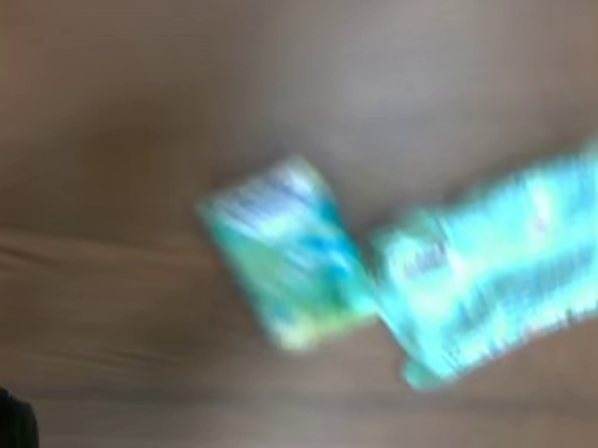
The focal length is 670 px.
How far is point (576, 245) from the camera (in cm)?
30.0
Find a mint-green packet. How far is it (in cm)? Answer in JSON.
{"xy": [270, 216], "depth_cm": 28.3}
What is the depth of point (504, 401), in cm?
33.7
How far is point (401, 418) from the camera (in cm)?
33.2
